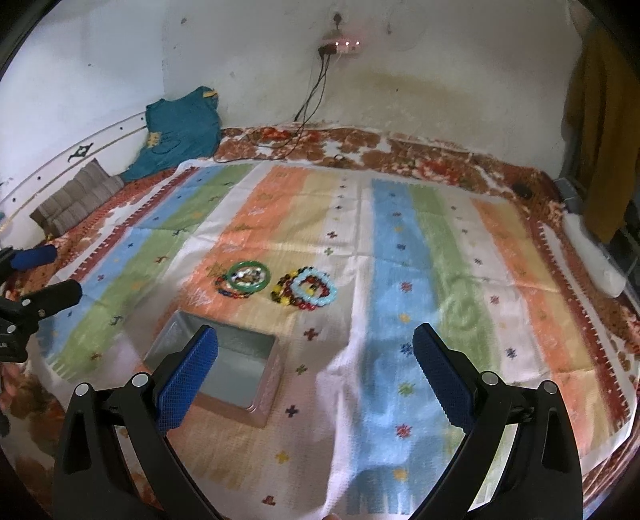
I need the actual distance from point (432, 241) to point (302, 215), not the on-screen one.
Roughly 29.8 cm.

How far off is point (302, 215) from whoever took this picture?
About 55.3 cm from the camera.

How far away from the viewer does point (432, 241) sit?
I'd say 50.2 cm.

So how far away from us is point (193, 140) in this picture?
84.1 cm or so.

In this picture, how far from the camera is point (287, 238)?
It's roughly 48.4 cm from the lens.

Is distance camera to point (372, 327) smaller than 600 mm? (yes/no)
yes

